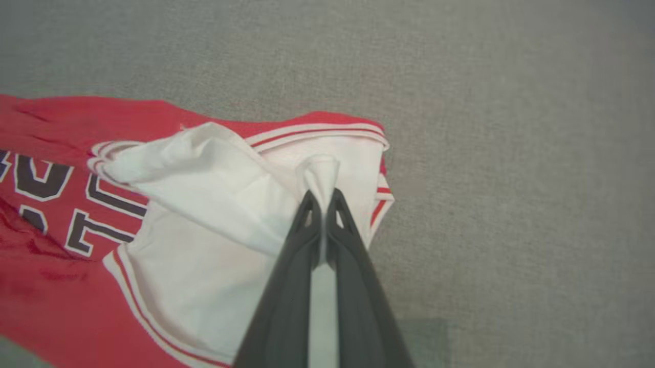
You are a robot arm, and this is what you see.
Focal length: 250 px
1. What distance separates the point at x=503, y=164 from the camera, in m? Round it. Just the number.
0.18
2. In three-dimensional space, how far apart are the point at x=516, y=210 and the point at x=116, y=214, in m? Round it. Just the number.
0.27
3. Which is further off, the point at x=156, y=79 or the point at x=420, y=263?
point at x=156, y=79
